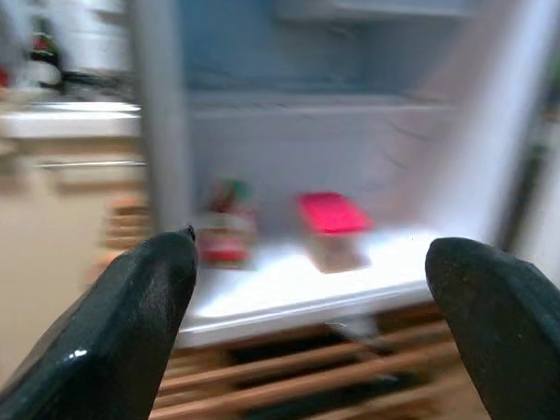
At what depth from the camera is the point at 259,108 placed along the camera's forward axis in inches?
16.53

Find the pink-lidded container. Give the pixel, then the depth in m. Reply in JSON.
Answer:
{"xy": [333, 221], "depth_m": 0.430}

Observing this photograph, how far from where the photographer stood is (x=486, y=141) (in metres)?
0.430

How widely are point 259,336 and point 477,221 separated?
301 mm

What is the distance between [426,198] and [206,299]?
0.346m

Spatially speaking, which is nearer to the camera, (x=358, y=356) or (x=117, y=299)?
(x=117, y=299)

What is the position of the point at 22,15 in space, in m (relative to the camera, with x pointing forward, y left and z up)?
(0.932, 0.651, 0.491)

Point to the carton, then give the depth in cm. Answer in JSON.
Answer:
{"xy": [228, 231], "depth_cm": 43.8}

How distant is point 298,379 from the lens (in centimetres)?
36.6

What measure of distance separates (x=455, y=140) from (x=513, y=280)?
45.8 centimetres

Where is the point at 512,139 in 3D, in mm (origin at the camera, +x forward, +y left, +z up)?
(398, -256, 78)

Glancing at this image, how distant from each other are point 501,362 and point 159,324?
0.223 feet

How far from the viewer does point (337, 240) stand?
0.430 metres

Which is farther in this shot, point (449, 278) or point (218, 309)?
point (218, 309)

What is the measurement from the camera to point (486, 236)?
0.446 m

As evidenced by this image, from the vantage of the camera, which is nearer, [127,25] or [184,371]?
[127,25]

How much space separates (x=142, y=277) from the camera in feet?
0.230

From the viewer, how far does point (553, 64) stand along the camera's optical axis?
1.171 ft

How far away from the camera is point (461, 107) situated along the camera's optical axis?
0.459 meters
